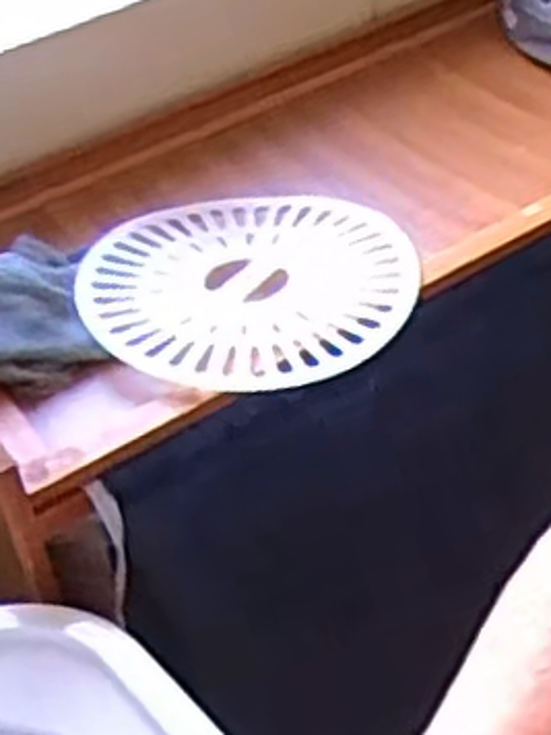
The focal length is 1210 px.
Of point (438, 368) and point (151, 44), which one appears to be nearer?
point (438, 368)

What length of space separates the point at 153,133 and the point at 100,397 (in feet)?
0.978

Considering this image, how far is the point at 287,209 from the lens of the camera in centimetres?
88.6

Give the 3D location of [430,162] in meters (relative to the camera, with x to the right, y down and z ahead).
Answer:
(0.118, -0.157, 0.919)

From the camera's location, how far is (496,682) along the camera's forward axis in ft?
1.115

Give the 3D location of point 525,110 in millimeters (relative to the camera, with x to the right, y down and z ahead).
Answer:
(200, -207, 966)

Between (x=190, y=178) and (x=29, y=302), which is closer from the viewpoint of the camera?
(x=29, y=302)

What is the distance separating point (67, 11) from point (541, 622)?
0.881m

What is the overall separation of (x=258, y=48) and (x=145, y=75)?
11.4cm

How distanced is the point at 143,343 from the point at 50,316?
2.45 inches

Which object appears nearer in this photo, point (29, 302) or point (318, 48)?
point (29, 302)

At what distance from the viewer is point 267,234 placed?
0.873 metres

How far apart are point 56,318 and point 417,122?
1.176 feet

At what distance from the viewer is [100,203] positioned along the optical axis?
0.926m

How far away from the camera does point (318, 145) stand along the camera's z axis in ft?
3.076

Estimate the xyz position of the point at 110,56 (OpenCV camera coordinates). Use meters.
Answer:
(-0.128, -0.241, 0.920)

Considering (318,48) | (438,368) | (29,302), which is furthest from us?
(318,48)

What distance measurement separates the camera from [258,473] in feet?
2.710

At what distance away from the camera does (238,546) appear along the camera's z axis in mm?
839

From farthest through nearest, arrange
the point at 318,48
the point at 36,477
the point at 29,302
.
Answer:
the point at 318,48 > the point at 29,302 > the point at 36,477

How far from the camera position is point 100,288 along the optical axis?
81.1cm

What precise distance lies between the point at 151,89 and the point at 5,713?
1.672 feet

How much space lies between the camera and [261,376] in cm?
73.7
